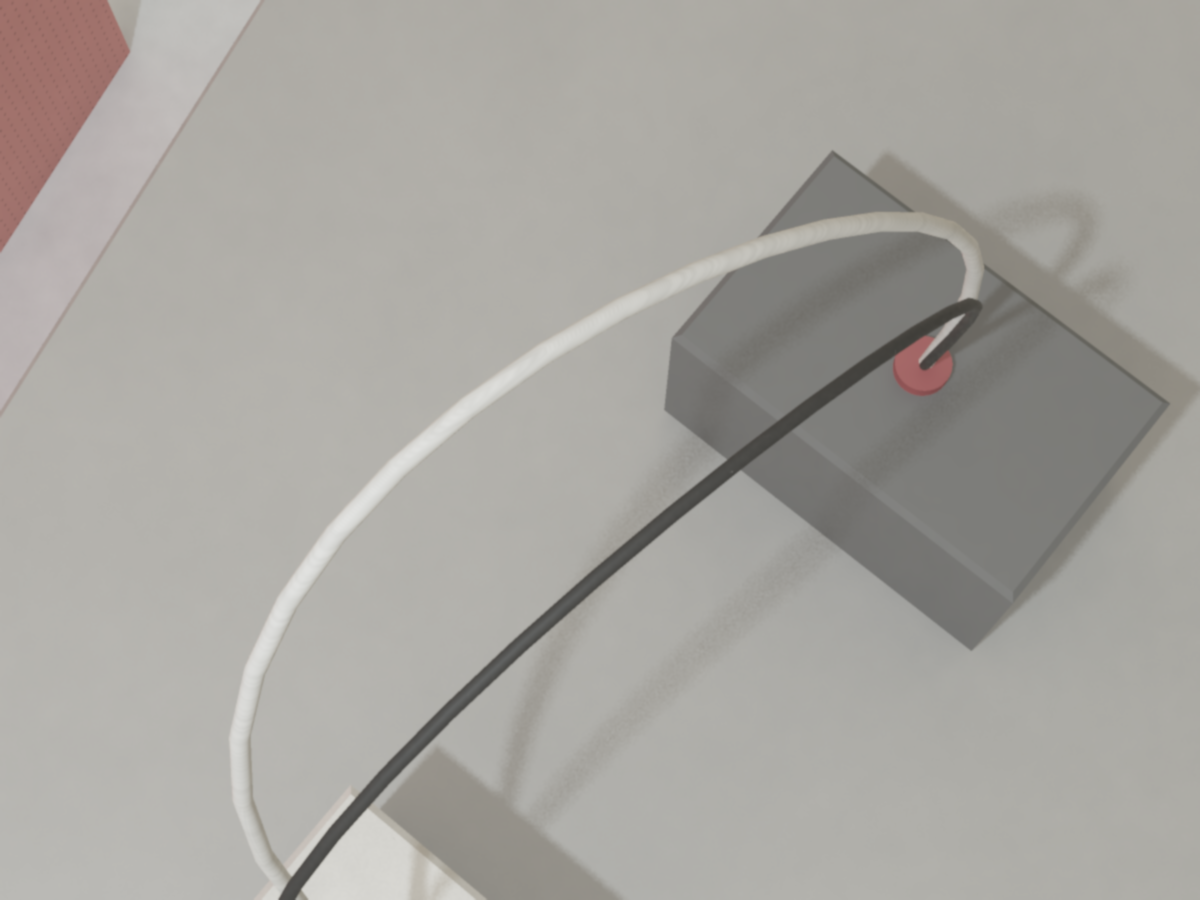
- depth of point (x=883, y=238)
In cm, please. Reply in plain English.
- Its depth is about 67.7 cm.
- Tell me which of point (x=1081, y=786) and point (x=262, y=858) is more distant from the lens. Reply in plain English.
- That would be point (x=1081, y=786).
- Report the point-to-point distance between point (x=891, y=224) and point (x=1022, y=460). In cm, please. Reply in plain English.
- Best guess: 17.1 cm.
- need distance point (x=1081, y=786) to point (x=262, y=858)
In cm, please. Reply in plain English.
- roughly 29.6 cm
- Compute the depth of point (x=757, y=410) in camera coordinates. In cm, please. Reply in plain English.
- About 67.0 cm.
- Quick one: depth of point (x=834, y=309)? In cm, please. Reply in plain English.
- Roughly 67.1 cm.
